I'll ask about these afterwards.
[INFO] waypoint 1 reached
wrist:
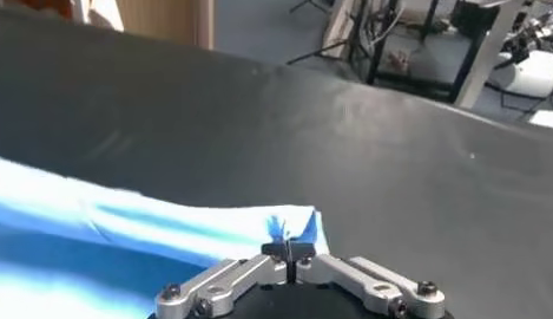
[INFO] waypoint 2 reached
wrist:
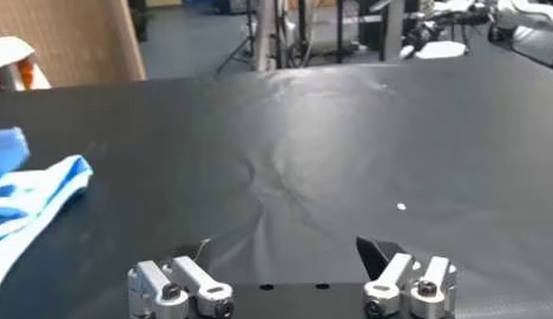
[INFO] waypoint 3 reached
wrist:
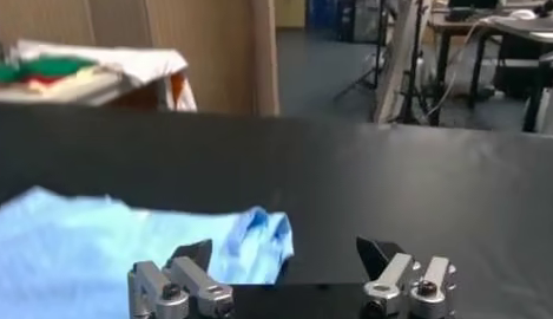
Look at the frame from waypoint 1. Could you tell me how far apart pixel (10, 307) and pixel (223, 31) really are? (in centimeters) about 275.6 centimeters
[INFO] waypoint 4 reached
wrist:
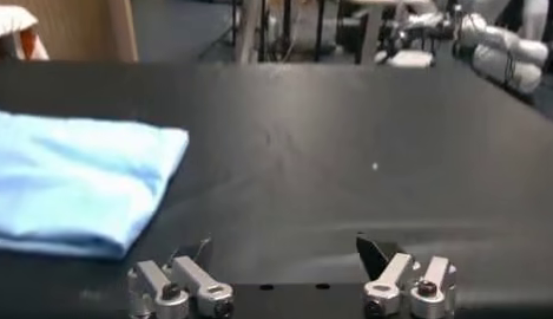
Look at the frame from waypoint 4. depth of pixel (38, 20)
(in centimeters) about 178.4 centimeters
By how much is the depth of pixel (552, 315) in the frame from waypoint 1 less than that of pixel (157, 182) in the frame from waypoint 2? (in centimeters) 7.7 centimeters
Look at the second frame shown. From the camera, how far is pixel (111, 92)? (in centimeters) about 59.8 centimeters
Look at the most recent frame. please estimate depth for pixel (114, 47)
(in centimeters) about 200.0 centimeters
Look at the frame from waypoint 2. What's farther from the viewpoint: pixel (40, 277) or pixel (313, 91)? pixel (313, 91)
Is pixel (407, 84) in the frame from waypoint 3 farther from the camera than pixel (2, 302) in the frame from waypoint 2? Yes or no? yes
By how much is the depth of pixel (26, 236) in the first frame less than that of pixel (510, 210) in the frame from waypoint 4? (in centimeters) 13.9 centimeters
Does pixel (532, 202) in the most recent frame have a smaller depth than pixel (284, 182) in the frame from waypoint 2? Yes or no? no
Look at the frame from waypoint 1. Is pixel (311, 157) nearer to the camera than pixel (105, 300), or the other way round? pixel (105, 300)
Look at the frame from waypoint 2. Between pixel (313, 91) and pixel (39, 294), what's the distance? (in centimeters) about 39.4 centimeters
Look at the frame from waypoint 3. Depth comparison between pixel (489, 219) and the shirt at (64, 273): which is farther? pixel (489, 219)
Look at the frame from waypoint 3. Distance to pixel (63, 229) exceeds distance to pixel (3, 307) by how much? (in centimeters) about 6.5 centimeters
